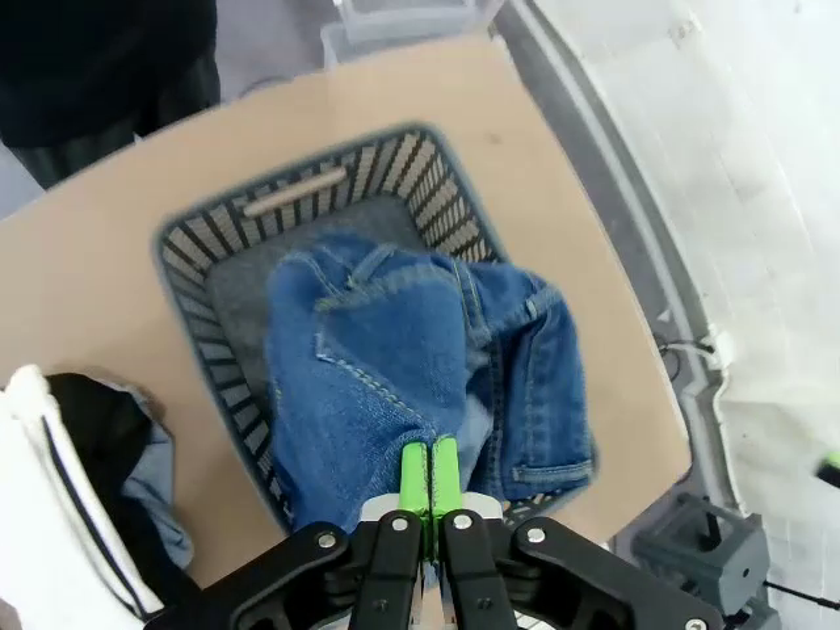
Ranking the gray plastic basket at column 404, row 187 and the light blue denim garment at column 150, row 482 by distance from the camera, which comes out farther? The gray plastic basket.
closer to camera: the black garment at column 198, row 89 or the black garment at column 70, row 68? The black garment at column 70, row 68.
